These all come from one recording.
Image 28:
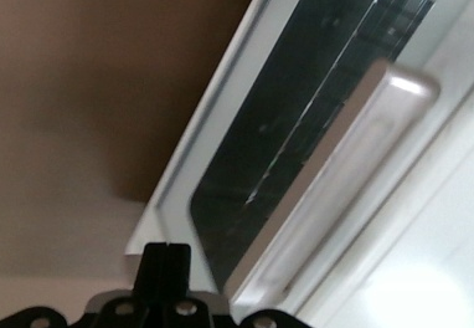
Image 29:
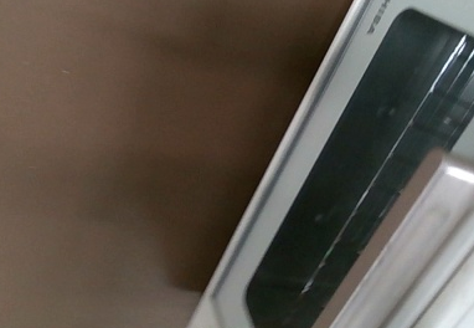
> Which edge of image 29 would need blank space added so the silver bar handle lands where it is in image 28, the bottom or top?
Bottom.
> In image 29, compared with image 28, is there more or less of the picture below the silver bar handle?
Less.
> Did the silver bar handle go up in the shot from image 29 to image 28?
Yes.
